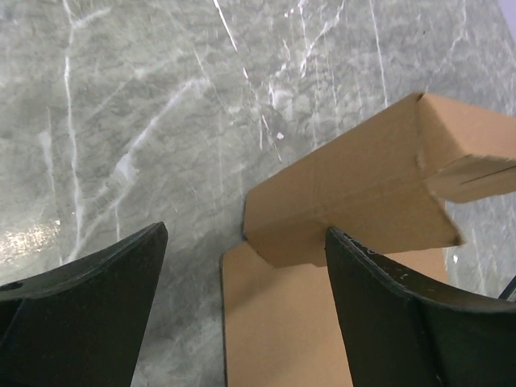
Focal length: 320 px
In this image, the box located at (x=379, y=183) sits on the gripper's right.
